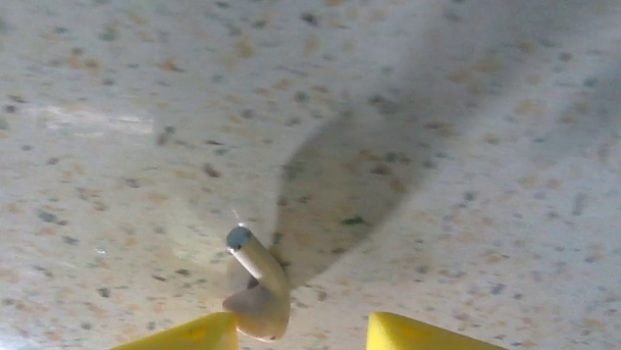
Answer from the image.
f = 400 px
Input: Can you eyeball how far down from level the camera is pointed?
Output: 60°.
